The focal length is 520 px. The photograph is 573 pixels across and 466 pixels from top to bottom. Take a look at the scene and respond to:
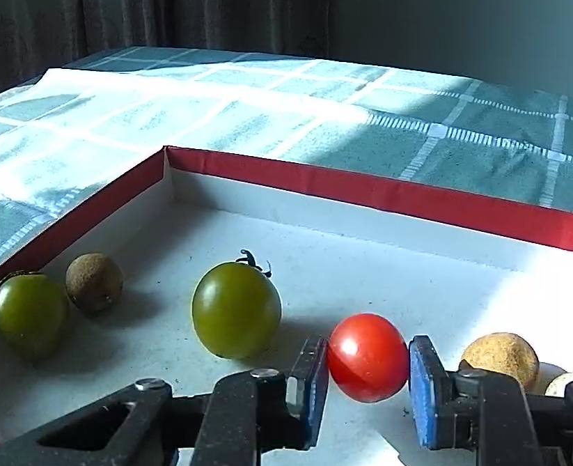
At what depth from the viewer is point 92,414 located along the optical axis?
3.16 inches

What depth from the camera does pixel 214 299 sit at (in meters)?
0.19

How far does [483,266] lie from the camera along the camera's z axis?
9.15 inches

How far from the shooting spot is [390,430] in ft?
0.55

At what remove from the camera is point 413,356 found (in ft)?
0.41

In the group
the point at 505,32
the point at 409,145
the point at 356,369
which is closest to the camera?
the point at 356,369

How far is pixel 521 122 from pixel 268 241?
25.7cm

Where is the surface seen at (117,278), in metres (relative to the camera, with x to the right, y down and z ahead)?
(-0.076, 0.020, 0.223)

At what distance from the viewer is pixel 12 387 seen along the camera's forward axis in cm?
18.8

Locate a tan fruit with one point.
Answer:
[498, 356]

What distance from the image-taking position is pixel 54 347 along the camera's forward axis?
20.0cm

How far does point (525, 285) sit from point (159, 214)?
0.20 m

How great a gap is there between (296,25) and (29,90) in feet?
2.72

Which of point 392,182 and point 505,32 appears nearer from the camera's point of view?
point 392,182

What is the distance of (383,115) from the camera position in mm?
388

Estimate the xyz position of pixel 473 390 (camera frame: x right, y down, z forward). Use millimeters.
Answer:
(36, 31, 94)

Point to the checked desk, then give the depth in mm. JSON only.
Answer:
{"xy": [232, 122], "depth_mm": 402}

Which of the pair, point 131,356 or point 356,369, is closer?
point 356,369

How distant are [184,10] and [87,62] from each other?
0.39 meters
